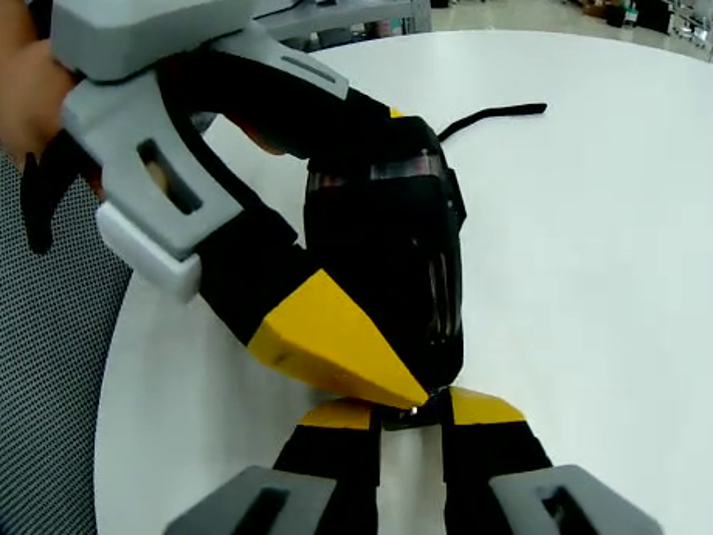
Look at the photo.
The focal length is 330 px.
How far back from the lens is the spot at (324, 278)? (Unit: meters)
0.078 meters
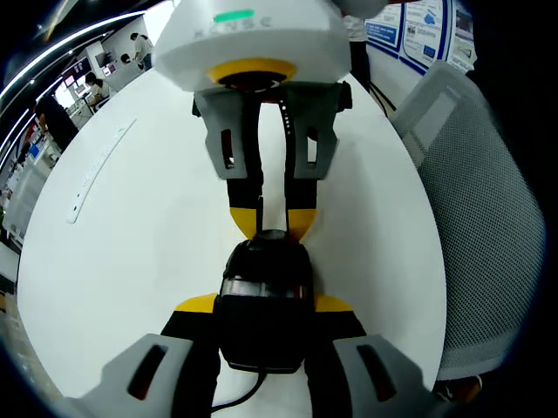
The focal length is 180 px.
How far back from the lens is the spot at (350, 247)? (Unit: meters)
0.159 meters
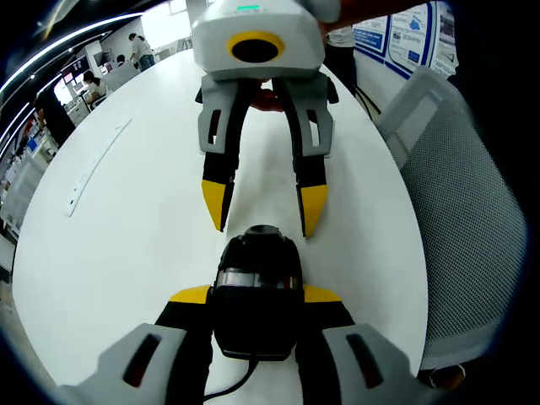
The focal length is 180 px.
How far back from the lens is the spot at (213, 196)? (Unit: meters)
0.140 meters
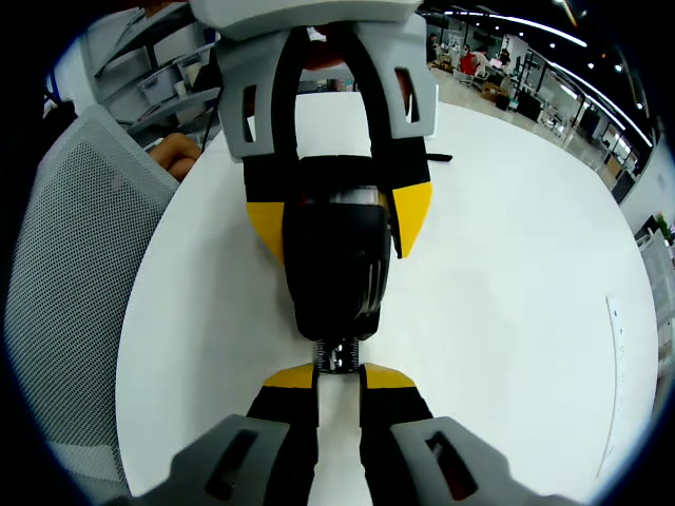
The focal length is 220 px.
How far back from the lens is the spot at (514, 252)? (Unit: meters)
0.160 meters
